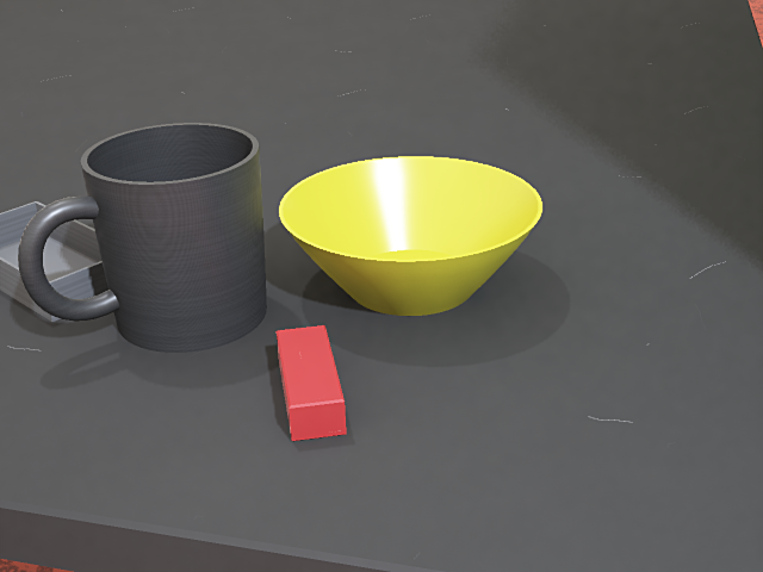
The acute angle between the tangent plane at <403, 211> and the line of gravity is 36°.
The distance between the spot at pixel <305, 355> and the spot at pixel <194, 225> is 7 centimeters.
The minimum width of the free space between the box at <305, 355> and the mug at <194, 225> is 3 centimeters.
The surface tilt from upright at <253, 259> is 3°.
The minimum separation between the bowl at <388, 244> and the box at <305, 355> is 3 centimeters.
